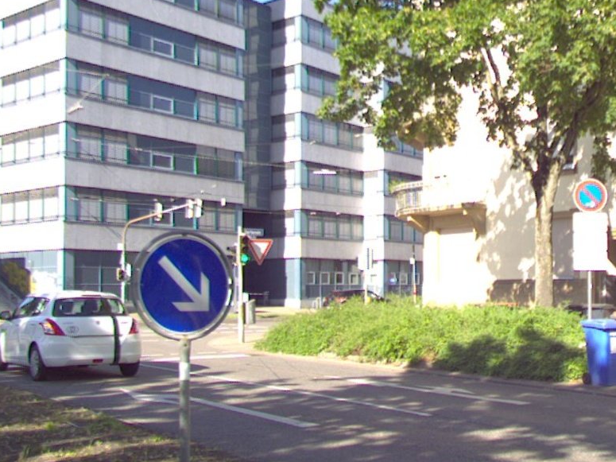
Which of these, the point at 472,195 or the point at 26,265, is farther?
the point at 26,265

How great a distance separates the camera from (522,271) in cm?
2561

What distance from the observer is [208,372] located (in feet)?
53.5

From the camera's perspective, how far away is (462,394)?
1195 centimetres

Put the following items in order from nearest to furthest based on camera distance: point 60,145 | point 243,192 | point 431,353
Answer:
point 431,353, point 60,145, point 243,192

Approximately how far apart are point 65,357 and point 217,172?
1822 inches

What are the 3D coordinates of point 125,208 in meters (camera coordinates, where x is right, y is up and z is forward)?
(-11.41, 1.32, 54.19)

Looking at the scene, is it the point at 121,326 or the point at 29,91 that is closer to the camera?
the point at 121,326

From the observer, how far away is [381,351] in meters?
16.5

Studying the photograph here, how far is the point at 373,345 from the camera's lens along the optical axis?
1686 cm

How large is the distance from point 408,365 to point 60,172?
39559 mm

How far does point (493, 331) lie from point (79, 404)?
7603 millimetres

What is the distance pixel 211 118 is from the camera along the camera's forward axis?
195ft

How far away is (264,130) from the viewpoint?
65752mm

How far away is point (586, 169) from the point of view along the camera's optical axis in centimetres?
2343

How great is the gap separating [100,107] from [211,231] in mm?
11087

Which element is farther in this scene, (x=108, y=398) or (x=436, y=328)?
(x=436, y=328)

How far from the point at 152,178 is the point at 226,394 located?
4435cm

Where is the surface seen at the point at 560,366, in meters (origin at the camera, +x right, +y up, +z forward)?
(4.33, -2.26, 13.04)

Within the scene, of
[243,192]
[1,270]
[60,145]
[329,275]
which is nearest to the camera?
[60,145]

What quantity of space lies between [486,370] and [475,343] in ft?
3.14

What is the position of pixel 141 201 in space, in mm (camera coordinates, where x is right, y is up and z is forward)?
(-10559, 1814, 55125)

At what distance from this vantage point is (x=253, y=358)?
20.0 meters
